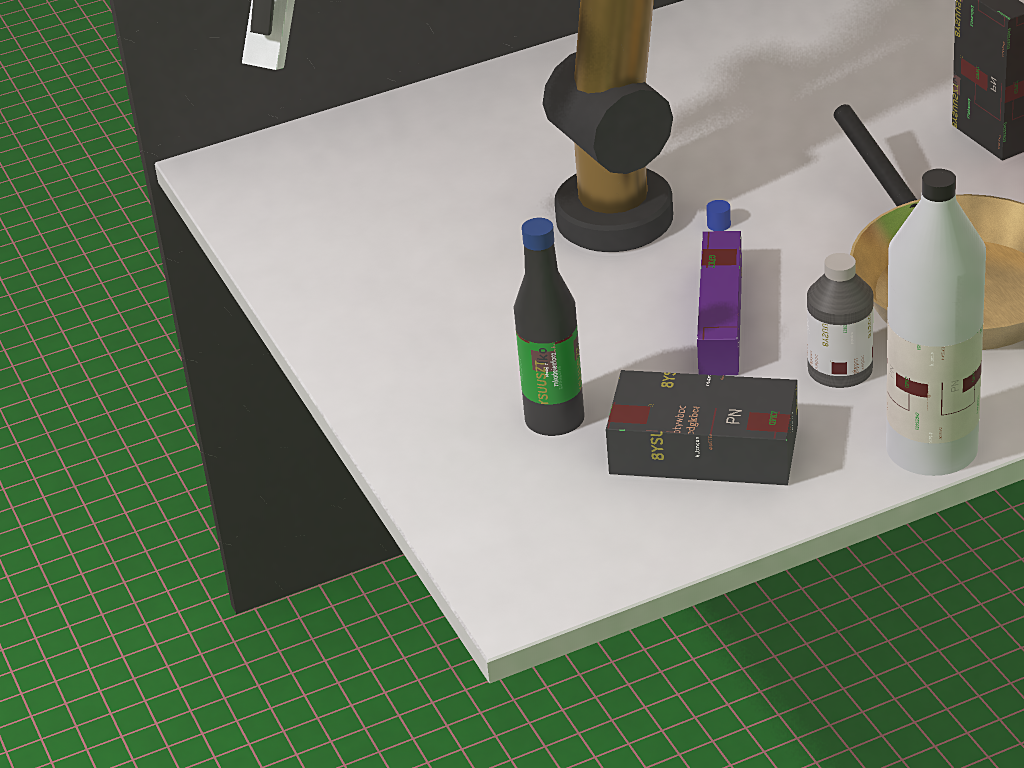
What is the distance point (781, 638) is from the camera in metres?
3.309

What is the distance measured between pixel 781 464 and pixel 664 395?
0.135 m

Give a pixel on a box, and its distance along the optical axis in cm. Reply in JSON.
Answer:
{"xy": [720, 303], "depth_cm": 260.7}

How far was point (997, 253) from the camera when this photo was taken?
270.9 cm

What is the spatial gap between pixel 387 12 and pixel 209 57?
0.728 feet

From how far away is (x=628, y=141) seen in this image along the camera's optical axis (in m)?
2.700

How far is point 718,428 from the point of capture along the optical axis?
2433 millimetres

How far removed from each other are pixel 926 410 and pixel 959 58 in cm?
61.1

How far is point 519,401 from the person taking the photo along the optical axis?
2582 mm

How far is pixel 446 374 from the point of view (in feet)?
8.619

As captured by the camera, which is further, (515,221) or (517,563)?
(515,221)

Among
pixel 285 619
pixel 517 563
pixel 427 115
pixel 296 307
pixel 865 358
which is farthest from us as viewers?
pixel 285 619

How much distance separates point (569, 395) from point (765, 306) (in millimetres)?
281

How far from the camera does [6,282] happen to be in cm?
409.0

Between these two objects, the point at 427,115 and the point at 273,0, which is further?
the point at 427,115

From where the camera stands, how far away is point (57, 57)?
4643mm

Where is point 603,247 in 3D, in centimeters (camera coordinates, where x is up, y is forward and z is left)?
(14.8, 276.7, -9.9)

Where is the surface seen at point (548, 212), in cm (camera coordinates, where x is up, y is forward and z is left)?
(19.1, 284.5, -4.1)
